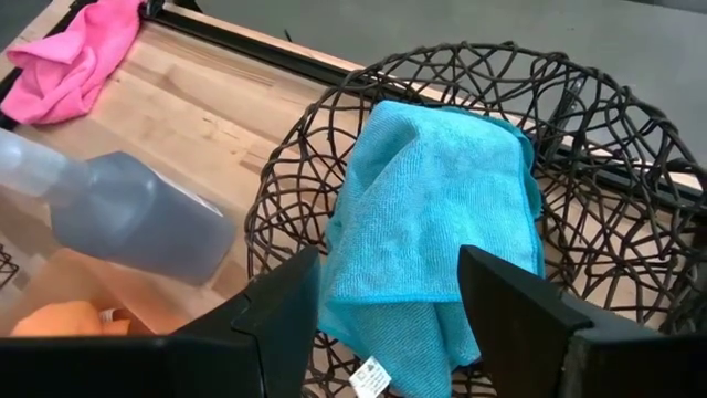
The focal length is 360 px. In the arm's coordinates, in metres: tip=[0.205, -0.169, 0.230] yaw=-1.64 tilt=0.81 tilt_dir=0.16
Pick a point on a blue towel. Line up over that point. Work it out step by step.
Blue towel: at (443, 221)
Where the gripper would land: (427, 316)
Error right in the image ≈ 0.016 m
Error up in the image ≈ 0.059 m
Image right, in the arm's axes = (cos(yaw), sin(yaw)) = (cos(-1.64), sin(-1.64)) = (-0.069, -0.998)
Image up, in the arm's axes = (-sin(yaw), cos(yaw)) = (0.998, -0.069)
Move = error right × image right + error up × image up = 0.016 × (-0.069, -0.998) + 0.059 × (0.998, -0.069) = (0.058, -0.020) m
New position = tip + move = (0.205, -0.169) + (0.058, -0.020) = (0.263, -0.189) m
Distance to move = √(0.058² + (-0.020)²) = 0.061 m
Lined up already (within 0.02 m)? 0.061 ≥ 0.02, so no
